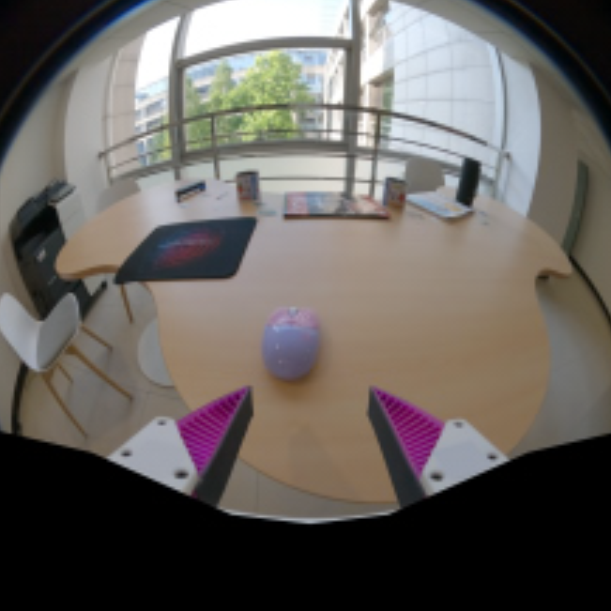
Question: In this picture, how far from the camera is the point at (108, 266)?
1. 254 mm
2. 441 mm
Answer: 2. 441 mm

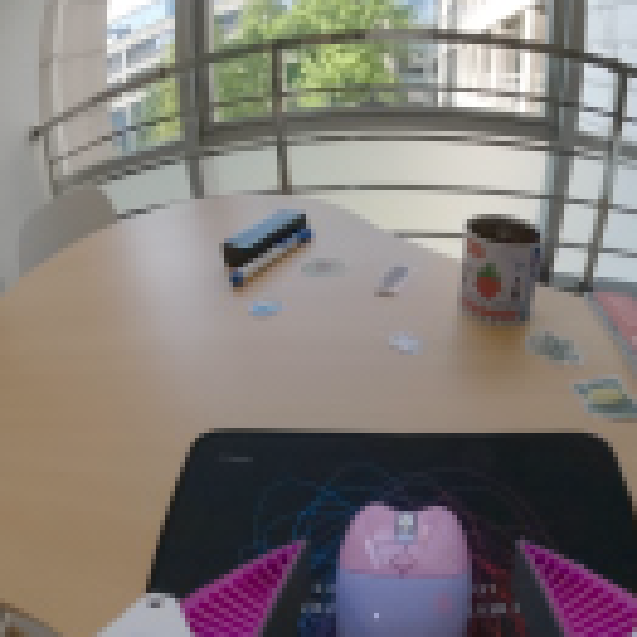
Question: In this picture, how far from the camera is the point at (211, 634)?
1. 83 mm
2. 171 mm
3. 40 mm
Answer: 1. 83 mm

